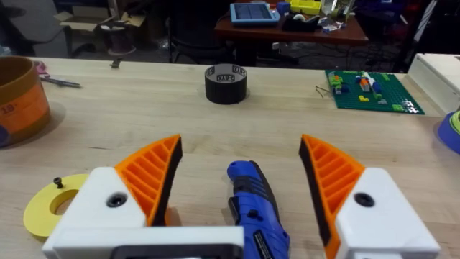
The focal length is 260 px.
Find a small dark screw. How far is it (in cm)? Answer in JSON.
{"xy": [58, 183], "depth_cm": 32.8}
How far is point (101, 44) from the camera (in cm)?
317.3
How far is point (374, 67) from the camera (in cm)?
287.3
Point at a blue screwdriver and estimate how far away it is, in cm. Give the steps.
Position in the image: (251, 208)
Opposite edges: (233, 218), (276, 205)
Apparent span = sqrt((276 - 233)**2 + (218 - 205)**2) = 45 px
Real span ~ 5.2 cm
Depth = focal length * real span / apparent span = 260 * 5.2 / 45 = 30.0 cm
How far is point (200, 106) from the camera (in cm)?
51.8
